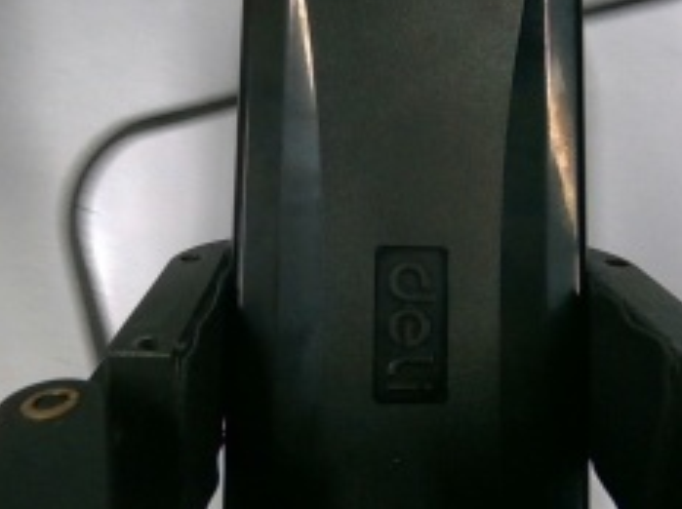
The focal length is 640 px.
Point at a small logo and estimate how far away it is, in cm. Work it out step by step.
Position in the image: (411, 267)
Opposite edges: (411, 250), (411, 402)
Apparent span = 402 - 250 = 152 px
Actual span ≈ 1.8 cm
Distance from the camera = focal length · actual span / apparent span = 640 · 1.8 / 152 = 7.6 cm
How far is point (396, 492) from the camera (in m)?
0.076
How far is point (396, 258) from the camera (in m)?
0.078
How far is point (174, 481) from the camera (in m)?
0.065
